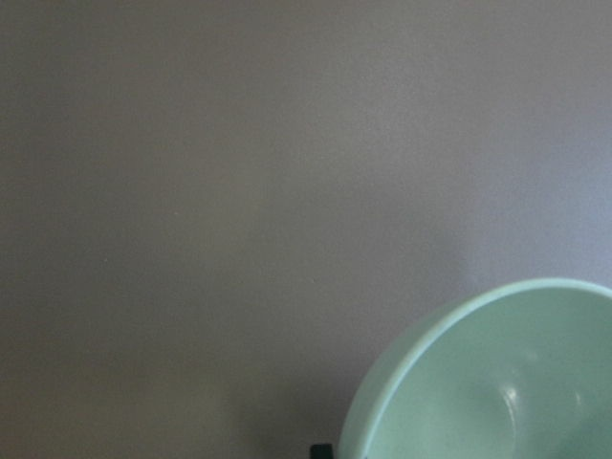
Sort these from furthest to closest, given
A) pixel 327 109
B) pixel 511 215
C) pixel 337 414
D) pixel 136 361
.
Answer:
pixel 511 215
pixel 327 109
pixel 337 414
pixel 136 361

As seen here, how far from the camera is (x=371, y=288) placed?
217mm

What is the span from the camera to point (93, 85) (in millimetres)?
193

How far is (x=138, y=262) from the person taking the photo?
18.8 centimetres

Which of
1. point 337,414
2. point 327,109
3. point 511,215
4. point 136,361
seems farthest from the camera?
point 511,215

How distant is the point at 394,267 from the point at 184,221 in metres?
0.104

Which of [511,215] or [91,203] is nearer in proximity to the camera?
[91,203]

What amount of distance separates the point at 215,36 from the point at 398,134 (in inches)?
4.07

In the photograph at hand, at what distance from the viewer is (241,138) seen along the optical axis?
209mm

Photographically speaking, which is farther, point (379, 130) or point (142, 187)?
point (379, 130)

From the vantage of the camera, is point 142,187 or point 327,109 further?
point 327,109

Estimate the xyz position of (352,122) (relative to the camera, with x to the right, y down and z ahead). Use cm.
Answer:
(2.3, -5.6, 22.7)

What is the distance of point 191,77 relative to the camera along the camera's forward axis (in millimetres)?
206

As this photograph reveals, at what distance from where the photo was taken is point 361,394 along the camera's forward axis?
0.194 meters

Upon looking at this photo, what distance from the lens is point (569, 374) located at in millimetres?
187

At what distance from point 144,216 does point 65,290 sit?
1.67 inches

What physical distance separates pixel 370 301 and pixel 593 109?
197 mm

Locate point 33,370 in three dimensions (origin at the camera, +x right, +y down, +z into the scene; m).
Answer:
(-0.105, 0.053, 0.171)

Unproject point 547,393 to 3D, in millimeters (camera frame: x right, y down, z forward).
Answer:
(105, 70, 193)

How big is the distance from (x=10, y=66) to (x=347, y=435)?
20.6 centimetres

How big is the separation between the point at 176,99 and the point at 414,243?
0.134 metres

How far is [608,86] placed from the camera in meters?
0.287

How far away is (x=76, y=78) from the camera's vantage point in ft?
0.627
